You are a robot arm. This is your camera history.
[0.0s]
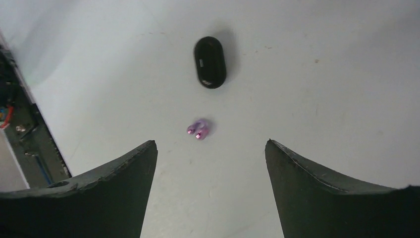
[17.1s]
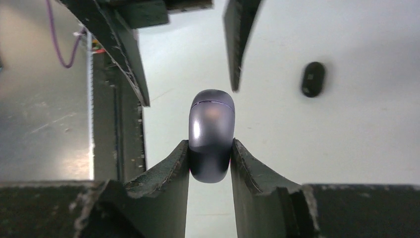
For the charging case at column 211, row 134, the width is 3 centimetres.
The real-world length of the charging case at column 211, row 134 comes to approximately 6 centimetres.
